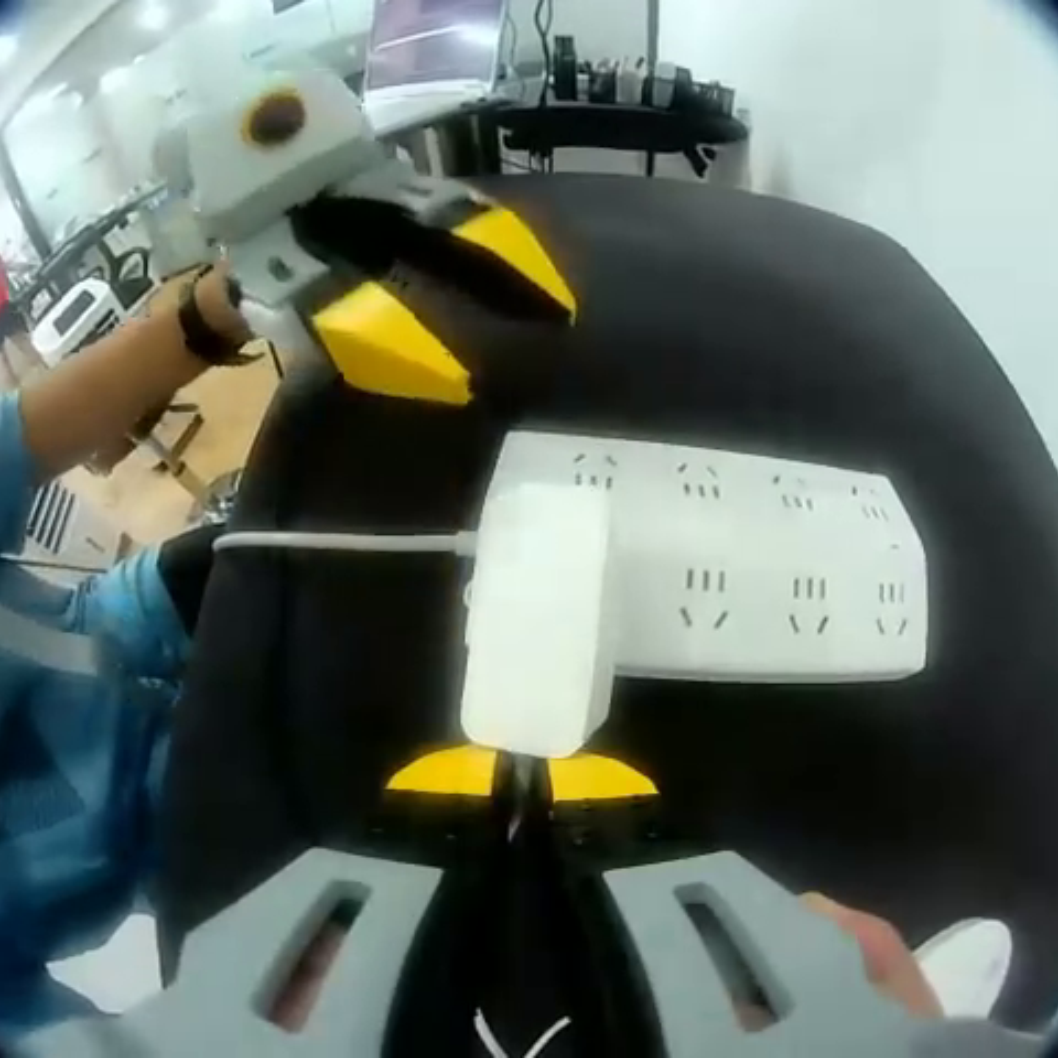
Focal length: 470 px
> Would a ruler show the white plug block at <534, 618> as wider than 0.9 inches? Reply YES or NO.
YES.
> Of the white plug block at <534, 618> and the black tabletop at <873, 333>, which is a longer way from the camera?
black tabletop
